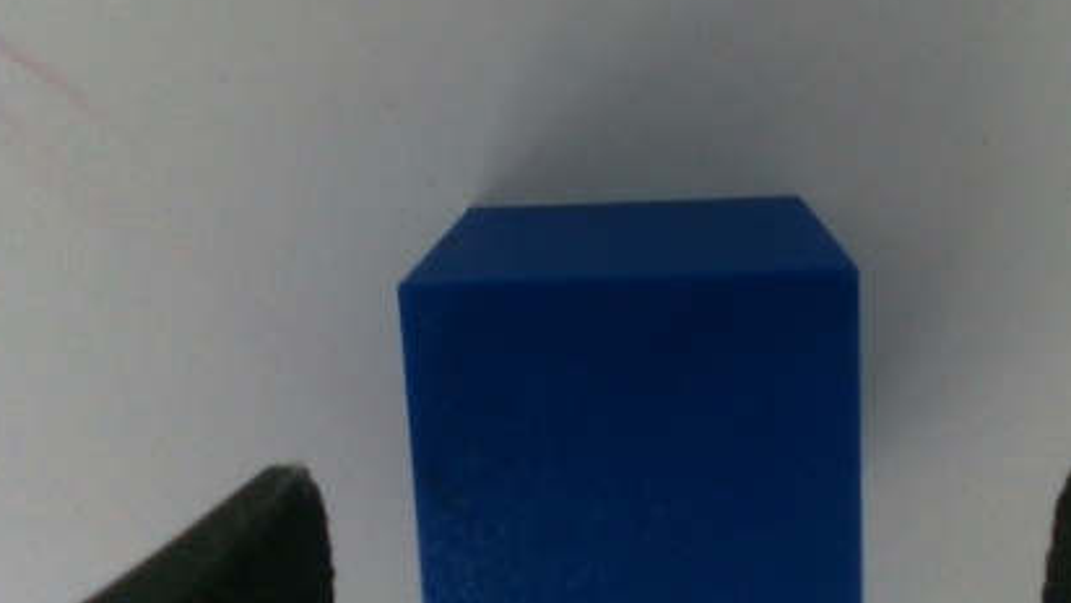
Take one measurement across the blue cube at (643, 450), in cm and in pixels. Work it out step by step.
True size: about 5.2 cm
Edges: (411, 458), (857, 444)
Size in pixels = sqrt((857 - 411)^2 + (458 - 444)^2) = 446 px
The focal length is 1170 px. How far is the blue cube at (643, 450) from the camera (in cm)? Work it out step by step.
Distance from the camera = focal length * true size / size in pixels = 1170 * 5.2 / 446 = 13.6 cm
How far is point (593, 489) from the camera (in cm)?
13.6
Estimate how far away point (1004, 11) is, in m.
0.169
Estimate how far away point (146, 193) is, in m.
0.178
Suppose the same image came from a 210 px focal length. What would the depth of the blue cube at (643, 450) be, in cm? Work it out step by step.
Distance from the camera = focal length * true size / size in pixels = 210 * 5.2 / 446 = 2.4 cm
